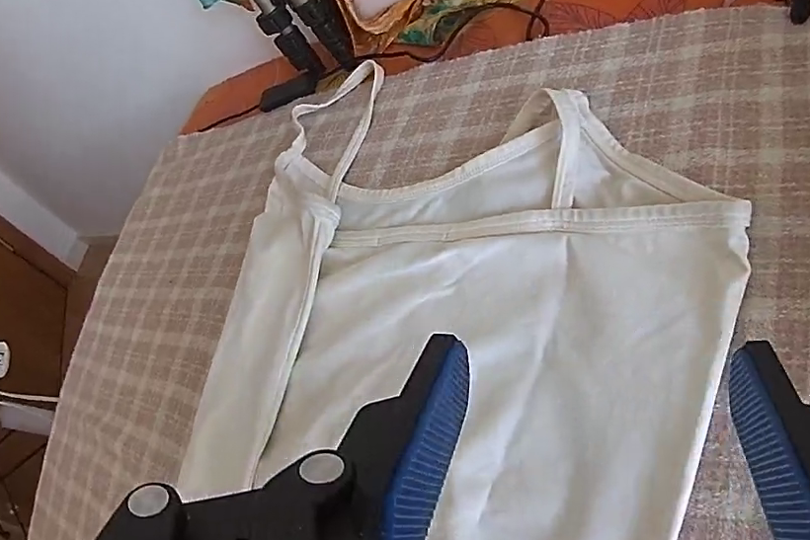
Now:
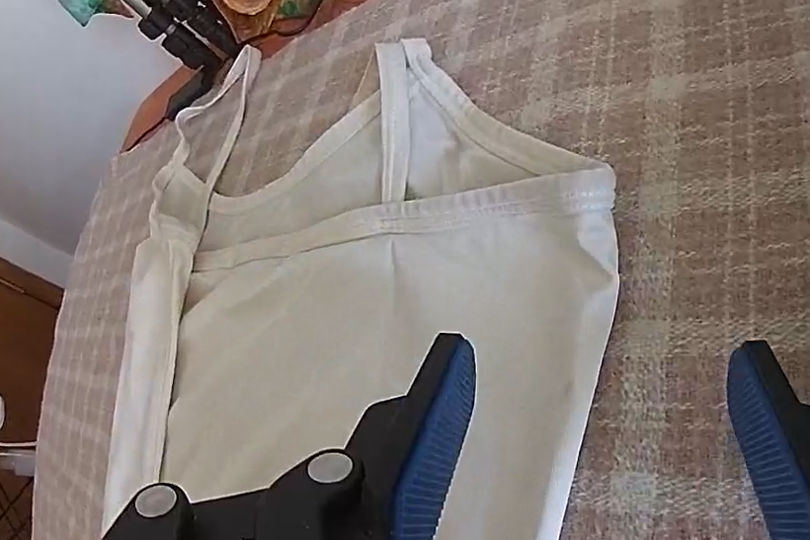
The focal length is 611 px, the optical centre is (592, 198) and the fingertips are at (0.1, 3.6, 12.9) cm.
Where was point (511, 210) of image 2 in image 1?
[672, 222]
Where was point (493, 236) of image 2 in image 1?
[653, 240]
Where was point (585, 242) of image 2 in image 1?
[733, 246]
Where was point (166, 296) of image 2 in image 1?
[301, 264]
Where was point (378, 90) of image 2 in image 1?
[551, 123]
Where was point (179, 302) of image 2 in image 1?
[317, 271]
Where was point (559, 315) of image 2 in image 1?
[708, 293]
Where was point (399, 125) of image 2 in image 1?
[573, 154]
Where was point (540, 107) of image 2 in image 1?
[680, 157]
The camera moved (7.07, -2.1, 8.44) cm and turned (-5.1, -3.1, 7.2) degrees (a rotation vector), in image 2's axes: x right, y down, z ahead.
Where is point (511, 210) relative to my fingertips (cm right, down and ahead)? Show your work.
Same point in image 1: (672, 222)
Lens distortion: small
Corrected for the turn = (672, 222) rotated by (5.1, 3.1, -7.2) degrees = (705, 155)
Shift in x = 705 - 511 = 194 px
Pixels from centre = 705 - 592 = 113 px
Depth = (focal length * move right - pixels from centre * move ahead) / shift = (611 * 7.07 - 113 * 8.44) / 194 = (4319.77 - 953.72) / 194 = 3366.05 / 194 = 17.4 cm
Right of the camera = (x - centre x) * depth / focal length = (511 - 592) * 17.4 / 611 = -2.3 cm
Down from the camera = (y - centre y) * depth / focal length = (210 - 198) * 17.4 / 611 = 0.3 cm
Offset = (right, down, depth) - fingertips = (-2.3, 0.3, 17.4) - (0.1, 3.6, 12.9) = (-2.4, -3.3, 4.5) cm
Would the fingertips close on that exact spot? no
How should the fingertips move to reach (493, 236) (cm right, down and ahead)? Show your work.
Same point in image 1: (653, 240)
Lens distortion: small
Corrected for the turn = (653, 240) rotated by (5.1, 3.1, -7.2) degrees = (688, 176)
Shift in x = 688 - 493 = 195 px
Pixels from centre = 688 - 592 = 96 px
Depth = (focal length * move right - pixels from centre * move ahead) / shift = (611 * 7.07 - 96 * 8.44) / 195 = (4319.77 - 810.24) / 195 = 3509.53 / 195 = 18.0 cm
Right of the camera = (x - centre x) * depth / focal length = (493 - 592) * 18.0 / 611 = -2.9 cm
Down from the camera = (y - centre y) * depth / focal length = (236 - 198) * 18.0 / 611 = 1.1 cm
Offset = (right, down, depth) - fingertips = (-2.9, 1.1, 18.0) - (0.1, 3.6, 12.9) = (-3.0, -2.5, 5.1) cm
Would the fingertips close on that exact spot? no
